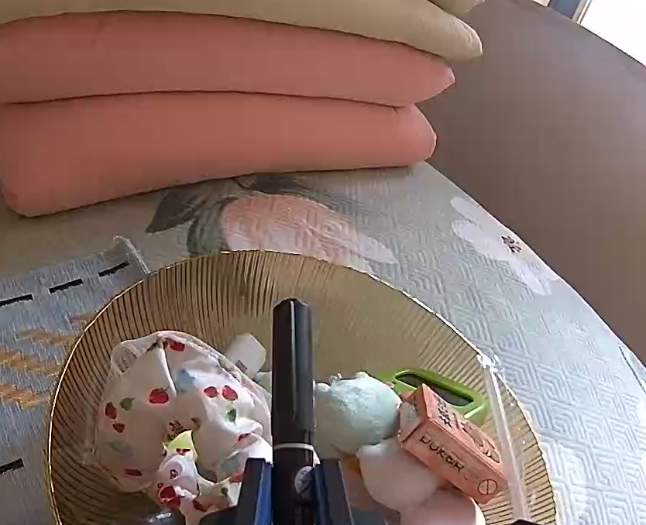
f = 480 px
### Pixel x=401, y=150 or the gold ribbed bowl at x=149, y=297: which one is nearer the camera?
gold ribbed bowl at x=149, y=297

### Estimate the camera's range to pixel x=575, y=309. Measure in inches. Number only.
22.4

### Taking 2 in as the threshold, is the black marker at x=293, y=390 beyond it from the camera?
yes

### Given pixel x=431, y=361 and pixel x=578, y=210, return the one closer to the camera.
pixel x=431, y=361

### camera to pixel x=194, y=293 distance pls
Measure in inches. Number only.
10.6

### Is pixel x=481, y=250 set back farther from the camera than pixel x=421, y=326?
yes

